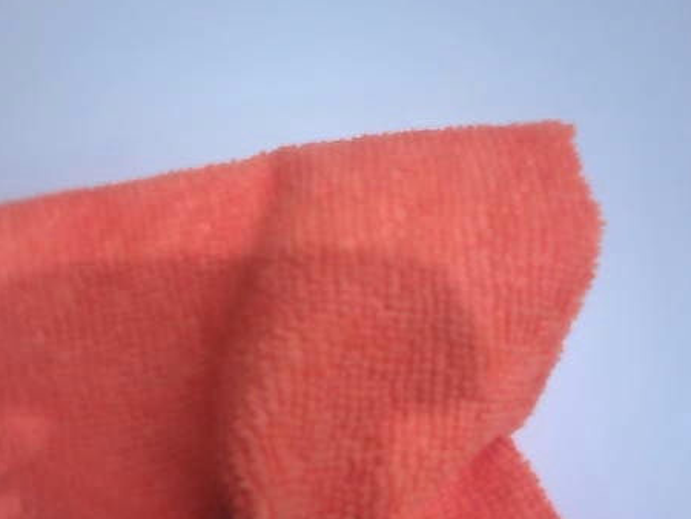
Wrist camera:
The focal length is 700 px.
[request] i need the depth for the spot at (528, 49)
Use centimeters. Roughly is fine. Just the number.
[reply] 19
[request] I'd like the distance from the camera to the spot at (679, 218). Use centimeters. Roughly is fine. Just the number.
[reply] 18
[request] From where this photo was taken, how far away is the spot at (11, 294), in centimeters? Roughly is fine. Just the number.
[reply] 11
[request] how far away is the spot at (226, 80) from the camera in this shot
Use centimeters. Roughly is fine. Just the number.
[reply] 18
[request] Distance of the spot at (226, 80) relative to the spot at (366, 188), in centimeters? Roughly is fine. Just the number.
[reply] 7
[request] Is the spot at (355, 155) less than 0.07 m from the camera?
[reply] No
